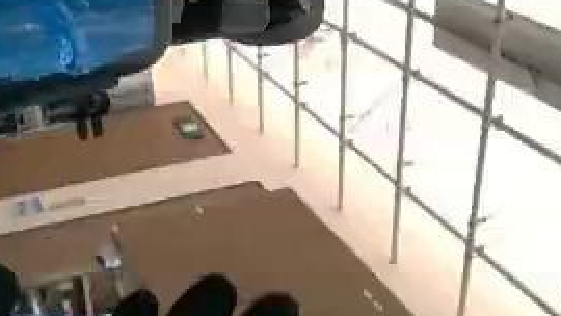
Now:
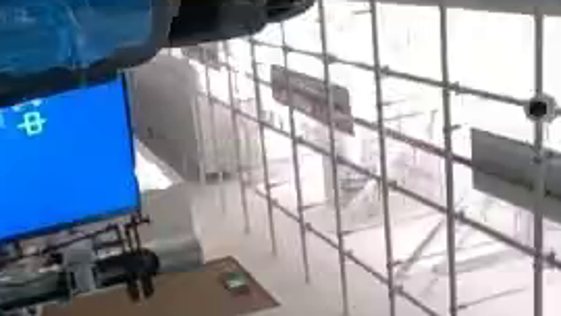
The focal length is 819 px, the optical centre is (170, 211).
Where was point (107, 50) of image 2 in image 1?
on the gripper
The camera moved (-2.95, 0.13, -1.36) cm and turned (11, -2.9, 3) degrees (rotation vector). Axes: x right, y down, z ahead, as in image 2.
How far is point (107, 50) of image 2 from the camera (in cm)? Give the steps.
Match in image 1: it moves with the camera, so can't triangulate
Depth by eye ~ 6.4 cm
